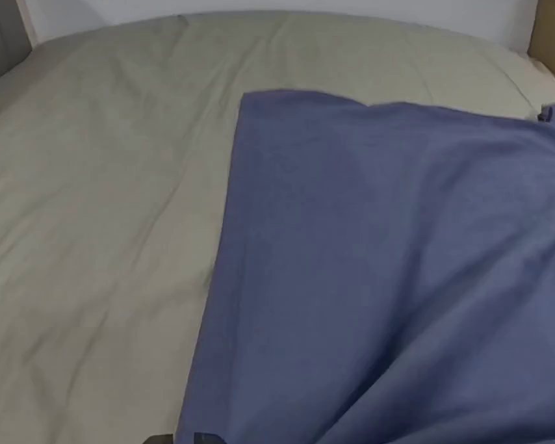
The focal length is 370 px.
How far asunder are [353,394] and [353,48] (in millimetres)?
635

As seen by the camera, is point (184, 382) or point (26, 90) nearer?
point (184, 382)

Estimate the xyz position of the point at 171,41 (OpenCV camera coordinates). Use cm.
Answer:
(-19.1, -37.2, 67.9)

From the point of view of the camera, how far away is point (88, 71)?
1.895 feet

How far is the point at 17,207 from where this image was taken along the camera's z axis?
292 mm

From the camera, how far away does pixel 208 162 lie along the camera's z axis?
0.34 m

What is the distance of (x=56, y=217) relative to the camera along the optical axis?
11.06 inches

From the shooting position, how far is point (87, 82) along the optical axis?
20.87 inches

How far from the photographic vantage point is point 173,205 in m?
0.29

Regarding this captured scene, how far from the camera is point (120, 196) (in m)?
0.30

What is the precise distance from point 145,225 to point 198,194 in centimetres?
5.3

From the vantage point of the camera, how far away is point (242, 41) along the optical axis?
65.9 cm

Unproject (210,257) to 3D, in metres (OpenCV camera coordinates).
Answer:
(-0.046, 0.025, 0.253)

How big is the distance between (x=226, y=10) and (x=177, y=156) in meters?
0.78

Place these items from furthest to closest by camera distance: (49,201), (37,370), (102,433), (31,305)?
(49,201)
(31,305)
(37,370)
(102,433)

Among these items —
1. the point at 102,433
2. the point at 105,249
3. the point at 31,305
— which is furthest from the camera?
the point at 105,249

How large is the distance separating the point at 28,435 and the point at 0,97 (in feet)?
2.15

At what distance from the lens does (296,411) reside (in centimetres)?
16.7

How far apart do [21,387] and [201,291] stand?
13.1 cm

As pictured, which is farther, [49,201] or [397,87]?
[397,87]

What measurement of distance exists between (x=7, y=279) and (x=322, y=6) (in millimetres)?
1015

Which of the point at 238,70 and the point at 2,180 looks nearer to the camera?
the point at 2,180

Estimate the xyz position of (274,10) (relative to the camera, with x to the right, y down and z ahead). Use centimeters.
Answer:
(2.2, -56.8, 91.3)
